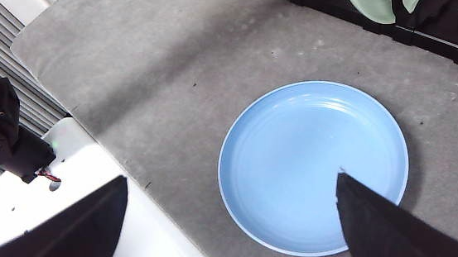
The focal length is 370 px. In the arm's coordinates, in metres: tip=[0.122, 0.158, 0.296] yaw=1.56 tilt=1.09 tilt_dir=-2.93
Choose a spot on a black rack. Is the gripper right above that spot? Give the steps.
Black rack: at (449, 16)
Going straight down, the gripper lands: below the picture
Gap right in the picture ≈ 0.175 m
Gap up in the picture ≈ 0.309 m
Picture right, in the arm's axes = (cos(yaw), sin(yaw)) = (cos(1.56), sin(1.56)) = (0.011, 1.000)
Picture up, in the arm's axes = (-sin(yaw), cos(yaw)) = (-1.000, 0.011)
Move = gap right * picture right + gap up * picture up = 0.175 * (0.011, 1.000) + 0.309 * (-1.000, 0.011) = (-0.307, 0.178) m
Target = tip + move = (0.122, 0.158) + (-0.307, 0.178) = (-0.185, 0.336) m
Distance to move = sqrt((-0.307)^2 + 0.178^2) = 0.355 m
Lined up (within 0.02 m)? 0.355 >= 0.02, so no
